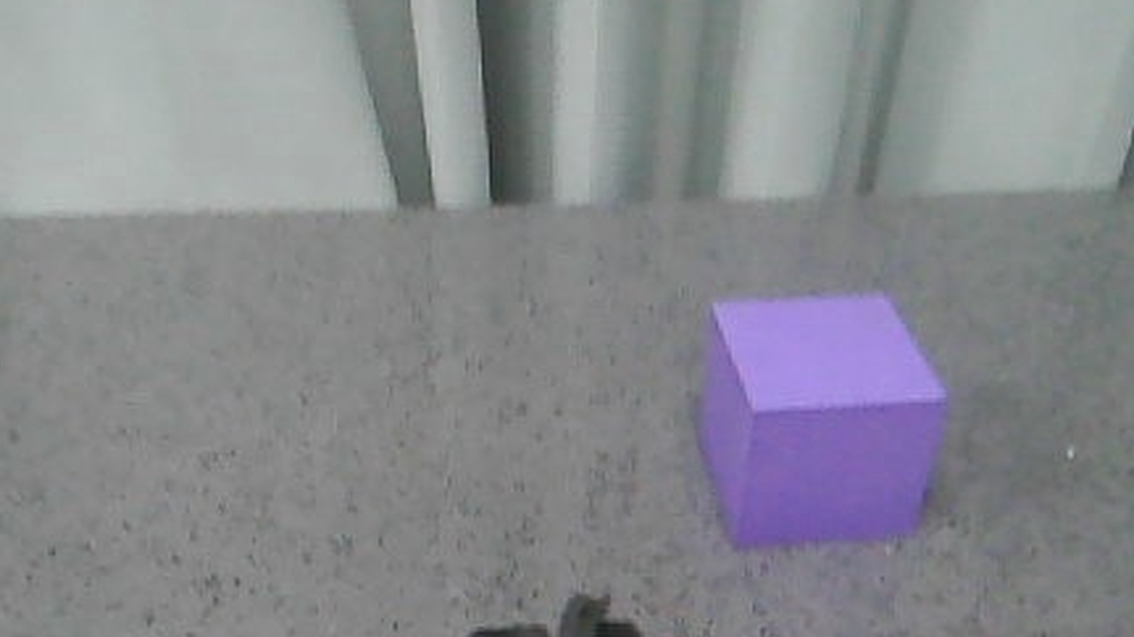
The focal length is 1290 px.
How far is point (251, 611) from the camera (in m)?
0.405
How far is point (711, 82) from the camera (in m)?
0.624
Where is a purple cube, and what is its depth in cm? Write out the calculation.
Pixel: (824, 398)
Endpoints: (818, 299), (828, 539)
Apparent size = √((828 - 818)² + (539 - 299)²) = 240 px
True size ≈ 8.0 cm
Depth = focal length · true size / apparent size = 1290 · 8.0 / 240 = 43.0 cm
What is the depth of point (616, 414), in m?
0.485
